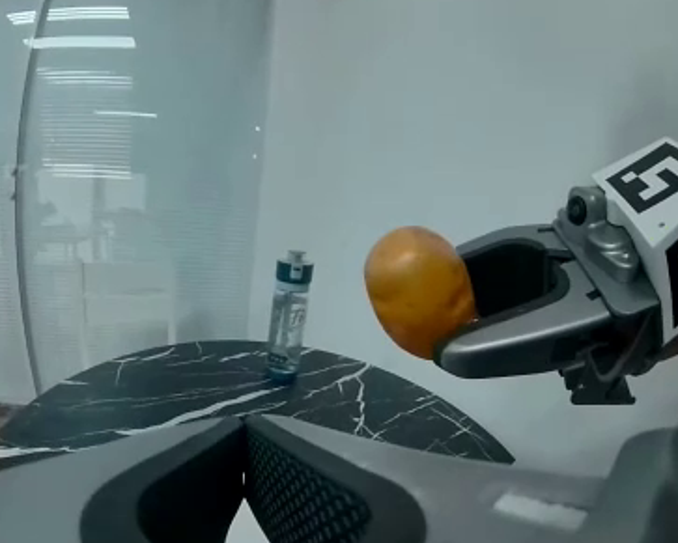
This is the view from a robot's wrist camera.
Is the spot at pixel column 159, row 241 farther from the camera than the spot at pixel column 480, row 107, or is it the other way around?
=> spot at pixel column 159, row 241
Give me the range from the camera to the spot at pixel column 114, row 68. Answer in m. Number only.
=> 0.769
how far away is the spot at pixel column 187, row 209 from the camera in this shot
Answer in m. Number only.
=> 1.056
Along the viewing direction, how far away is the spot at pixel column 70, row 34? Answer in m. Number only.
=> 0.619
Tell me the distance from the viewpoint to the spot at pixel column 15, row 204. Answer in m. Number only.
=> 0.654
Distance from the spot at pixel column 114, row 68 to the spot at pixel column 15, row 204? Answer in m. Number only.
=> 0.741
